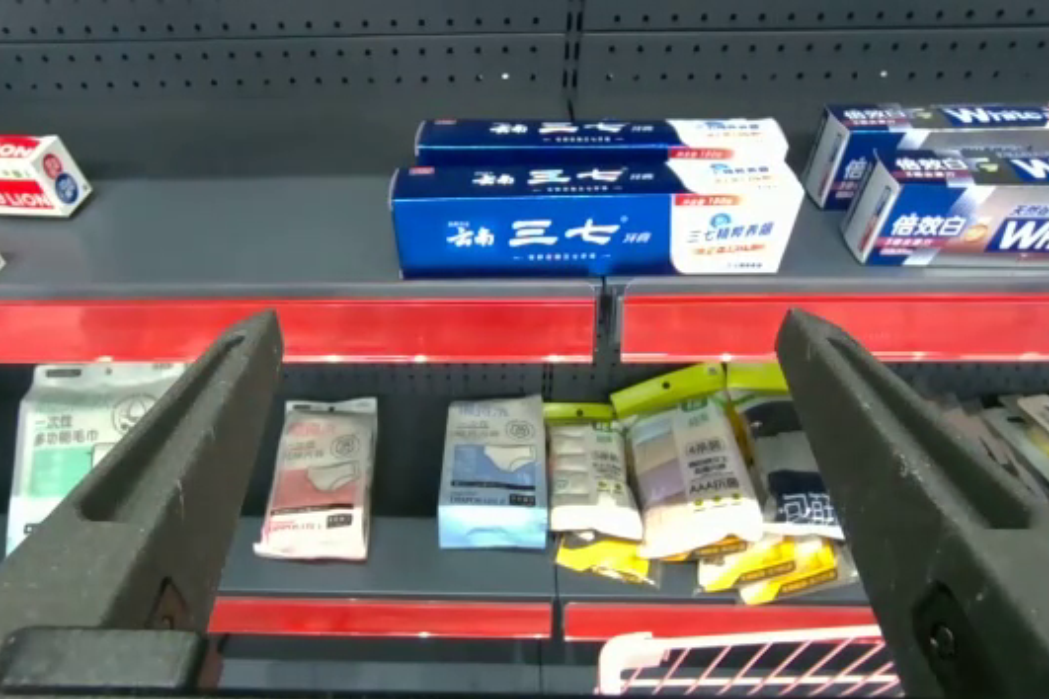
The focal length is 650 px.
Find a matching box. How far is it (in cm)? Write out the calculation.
Pixel: (976, 208)
Edge pixels: (976, 266), (978, 152)
Apparent size = √((978 − 976)² + (266 − 152)²) = 114 px
True size ≈ 6.8 cm
Depth = focal length × true size / apparent size = 650 × 6.8 / 114 = 38.8 cm
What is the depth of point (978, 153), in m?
0.383
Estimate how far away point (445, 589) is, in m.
0.701
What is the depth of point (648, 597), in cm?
68.9
